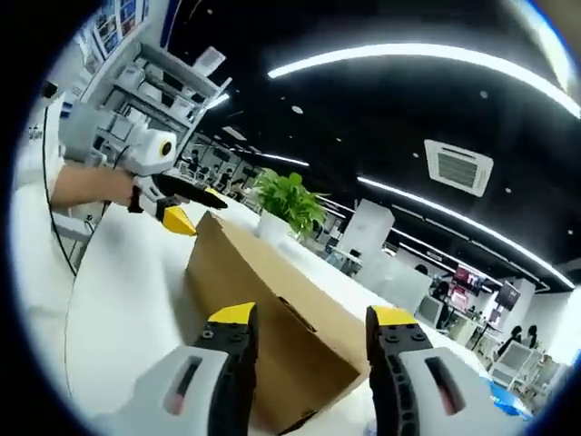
camera-to-pixel (x=410, y=90) distance (meters) = 1.51
lens-to-plant near (x=290, y=205) distance (meters) = 0.79
less depth (pixel (x=172, y=177) vs pixel (x=371, y=153)) = pixel (x=172, y=177)
measured depth of pixel (x=218, y=153) (meters) = 5.35
range pixel (x=371, y=153) to the plant near (x=290, y=205) (meters) = 3.05
